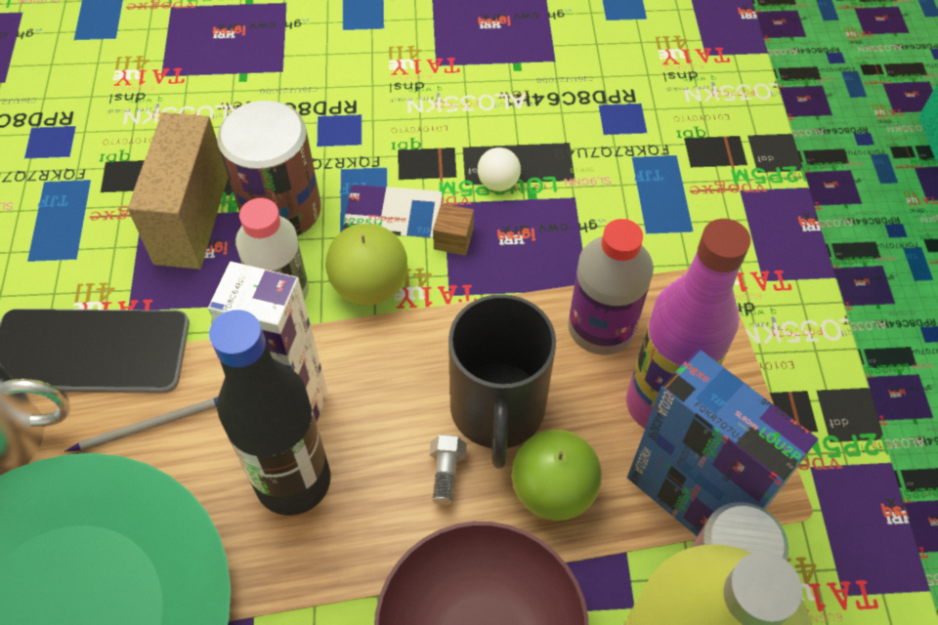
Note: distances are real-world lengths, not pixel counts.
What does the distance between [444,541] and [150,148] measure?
1.369 feet

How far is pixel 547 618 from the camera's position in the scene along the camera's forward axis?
0.711 metres

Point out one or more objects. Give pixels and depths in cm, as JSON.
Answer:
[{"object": "bottle", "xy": [691, 314], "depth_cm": 66.3}, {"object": "pen", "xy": [144, 425], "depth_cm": 79.1}]

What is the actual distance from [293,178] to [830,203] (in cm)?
152.6

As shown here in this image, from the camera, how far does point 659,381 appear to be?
0.732 meters

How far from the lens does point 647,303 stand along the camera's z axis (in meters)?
0.863

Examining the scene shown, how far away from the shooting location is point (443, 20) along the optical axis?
1.047 m

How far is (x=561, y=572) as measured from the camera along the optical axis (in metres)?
0.706

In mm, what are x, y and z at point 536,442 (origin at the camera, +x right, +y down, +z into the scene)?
(50, 97, 732)

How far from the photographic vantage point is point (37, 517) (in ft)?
2.461

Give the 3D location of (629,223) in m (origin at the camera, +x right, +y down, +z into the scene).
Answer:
(0.121, -0.067, 0.742)

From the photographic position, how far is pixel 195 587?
0.719 m

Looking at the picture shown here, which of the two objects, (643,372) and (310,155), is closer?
(643,372)

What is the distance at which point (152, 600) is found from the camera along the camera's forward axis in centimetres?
72.2

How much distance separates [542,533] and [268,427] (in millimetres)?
240

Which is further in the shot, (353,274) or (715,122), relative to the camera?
(715,122)

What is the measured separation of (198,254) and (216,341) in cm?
31.7

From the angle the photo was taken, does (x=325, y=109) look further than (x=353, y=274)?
Yes
